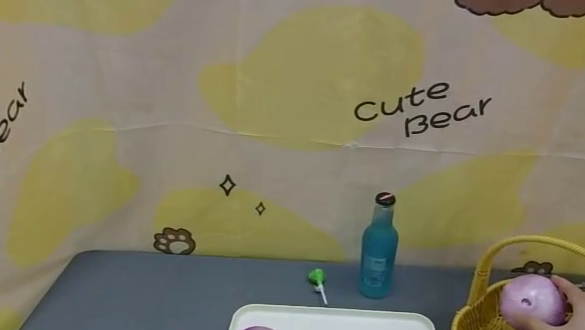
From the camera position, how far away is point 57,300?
0.763m

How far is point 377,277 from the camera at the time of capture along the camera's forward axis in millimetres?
723

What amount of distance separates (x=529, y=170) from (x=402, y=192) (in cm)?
19.8

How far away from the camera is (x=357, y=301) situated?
76.7 cm

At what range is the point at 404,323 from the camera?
69.2 cm

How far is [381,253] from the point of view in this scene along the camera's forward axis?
70.2cm

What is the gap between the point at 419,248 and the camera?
0.800 m

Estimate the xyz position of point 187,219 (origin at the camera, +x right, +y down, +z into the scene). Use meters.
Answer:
(-0.180, 0.106, 0.826)

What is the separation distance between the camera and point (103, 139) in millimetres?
733

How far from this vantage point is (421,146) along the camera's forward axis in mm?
677

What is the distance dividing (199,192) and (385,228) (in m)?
0.310

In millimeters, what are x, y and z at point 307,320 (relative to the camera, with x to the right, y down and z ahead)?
(24, 263, 704)

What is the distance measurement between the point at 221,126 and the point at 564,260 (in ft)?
2.052

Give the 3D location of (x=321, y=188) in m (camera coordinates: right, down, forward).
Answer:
(0.046, 0.042, 0.745)

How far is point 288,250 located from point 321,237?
0.072m

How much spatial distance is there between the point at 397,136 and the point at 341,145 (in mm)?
82

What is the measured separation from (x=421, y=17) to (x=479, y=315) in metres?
0.467

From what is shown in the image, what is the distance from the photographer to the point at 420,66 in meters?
0.605
